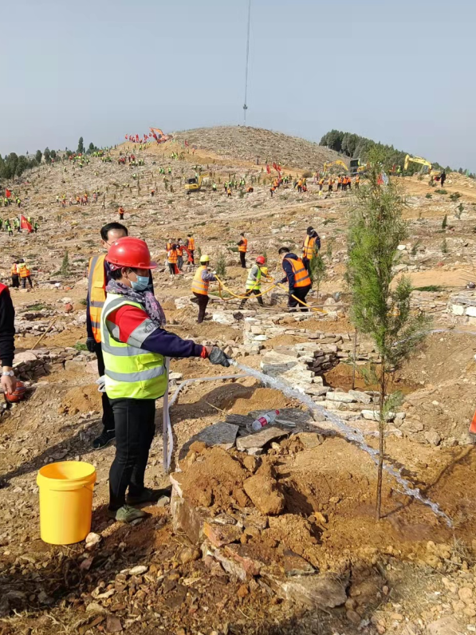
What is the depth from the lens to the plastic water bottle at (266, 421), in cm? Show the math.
Edges: (250, 427), (279, 412)
True span across the line of sight ≈ 31.4 cm
Span in pixels = √((279 - 250)² + (427 - 412)²) = 33 px
Focal length ≈ 490 px
Distance from the camera = focal length · true span / span in pixels = 490 · 31.4 / 33 = 466.2 cm
